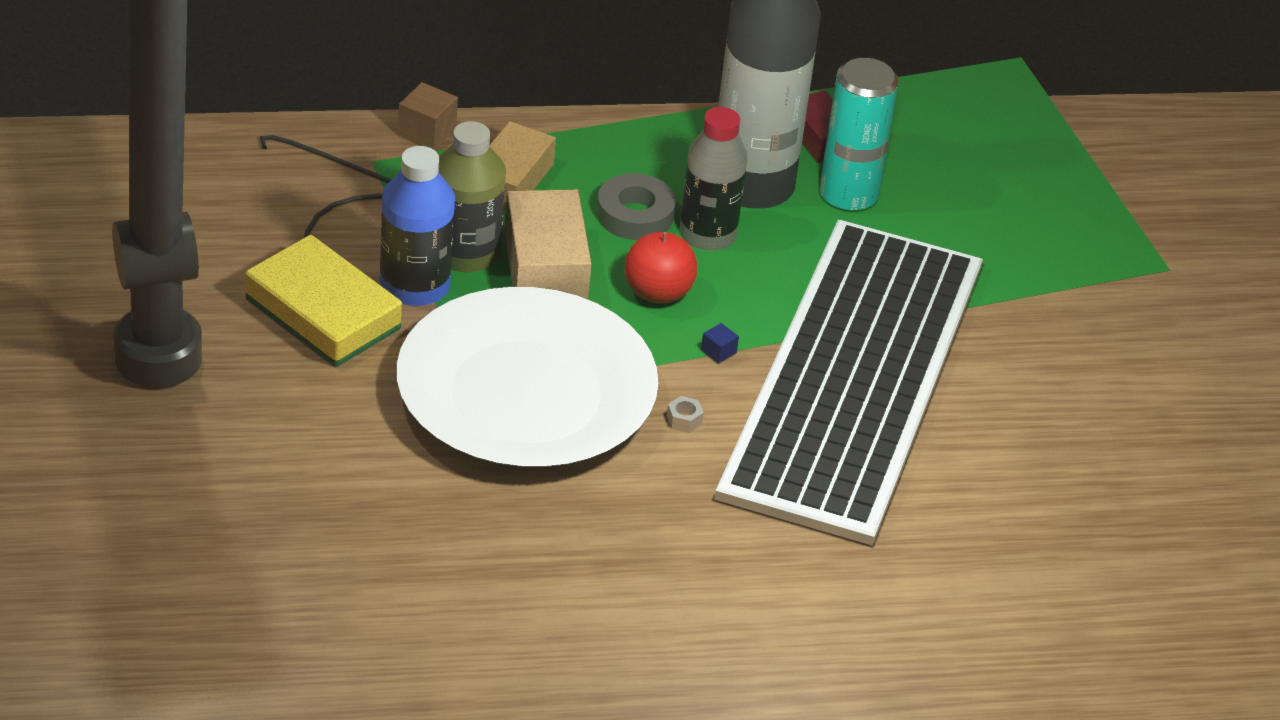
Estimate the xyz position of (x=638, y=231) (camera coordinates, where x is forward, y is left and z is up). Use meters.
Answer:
(2.723, 0.001, 0.110)

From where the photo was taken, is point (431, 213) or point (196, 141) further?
point (196, 141)

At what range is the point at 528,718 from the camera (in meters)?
2.326

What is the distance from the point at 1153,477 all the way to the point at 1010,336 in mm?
190

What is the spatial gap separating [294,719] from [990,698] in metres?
0.517

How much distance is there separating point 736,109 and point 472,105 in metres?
1.415

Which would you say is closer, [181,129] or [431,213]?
[181,129]

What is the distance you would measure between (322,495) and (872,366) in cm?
46.9

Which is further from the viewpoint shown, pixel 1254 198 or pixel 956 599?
pixel 1254 198

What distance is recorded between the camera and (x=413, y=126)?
109.86 inches

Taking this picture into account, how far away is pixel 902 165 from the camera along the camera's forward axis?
2.834 m

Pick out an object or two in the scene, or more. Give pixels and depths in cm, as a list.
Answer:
- box [547, 241]: 264.9 cm
- cube [427, 116]: 277.4 cm

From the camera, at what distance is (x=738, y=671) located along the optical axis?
2376 mm

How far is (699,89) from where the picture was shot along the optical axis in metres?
4.152

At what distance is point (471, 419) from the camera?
100.20 inches

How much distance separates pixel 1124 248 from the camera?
2774 millimetres

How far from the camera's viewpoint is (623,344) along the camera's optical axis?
260.4 centimetres

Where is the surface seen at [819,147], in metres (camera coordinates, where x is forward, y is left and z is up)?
(2.813, -0.159, 0.188)
